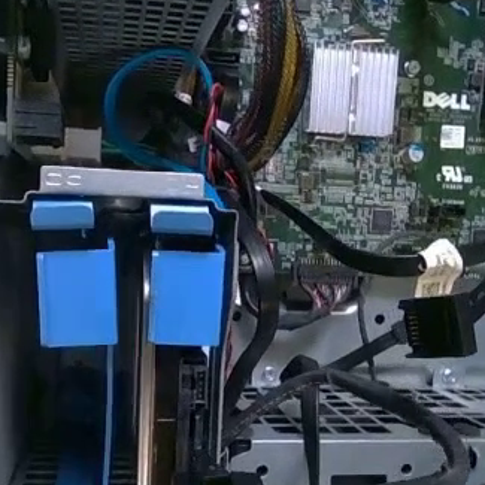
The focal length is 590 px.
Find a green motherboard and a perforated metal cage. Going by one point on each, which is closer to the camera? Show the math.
Green motherboard: pixel (463, 175), depth ≈ 30.9 cm
Perforated metal cage: pixel (123, 3), depth ≈ 17.1 cm
Depths: 17.1 < 30.9
Closer: perforated metal cage
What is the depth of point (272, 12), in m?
0.213
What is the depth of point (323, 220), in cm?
30.4
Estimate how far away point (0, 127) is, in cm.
16.2
